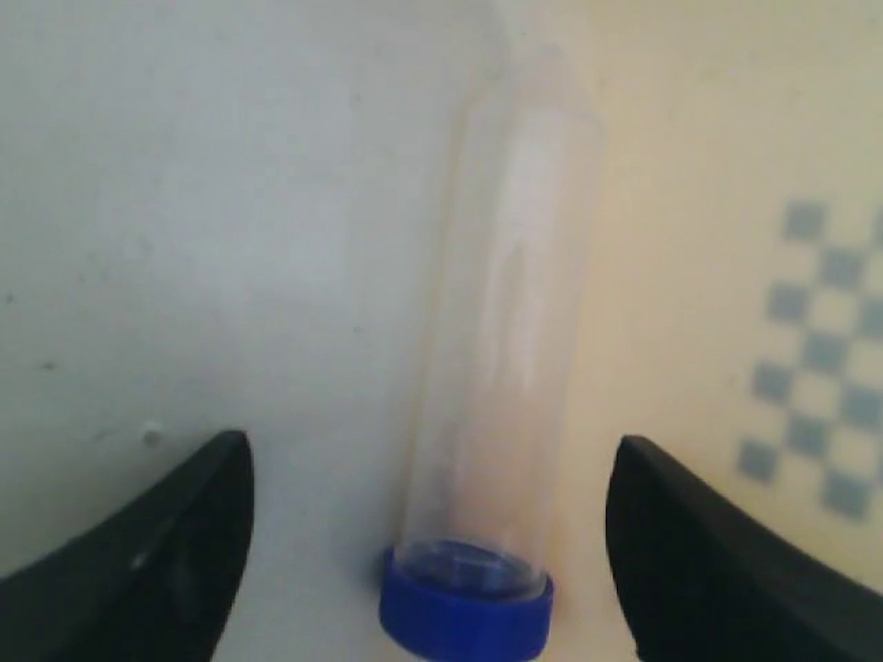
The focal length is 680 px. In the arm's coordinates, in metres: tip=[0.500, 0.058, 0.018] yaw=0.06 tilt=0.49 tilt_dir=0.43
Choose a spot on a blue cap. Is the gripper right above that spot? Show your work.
Blue cap: pixel (468, 615)
Going straight down, the gripper lands at: (398, 449)
Offset right in the picture ~ 0.000 m
Offset up in the picture ~ -0.018 m
Picture right, in the arm's axes = (cos(yaw), sin(yaw)) = (cos(0.06), sin(0.06)) = (0.998, 0.060)
Picture up, in the arm's axes = (-sin(yaw), cos(yaw)) = (-0.060, 0.998)
Move = offset right * picture right + offset up * picture up = 0.000 * (0.998, 0.060) + (-0.018) * (-0.060, 0.998) = (0.001, -0.018) m
New position = tip + move = (0.500, 0.058) + (0.001, -0.018) = (0.501, 0.040) m
Length of the move = sqrt(0.001**2 + (-0.018)**2) = 0.018 m
Lined up (within 0.02 m)? 0.018 < 0.02, so yes
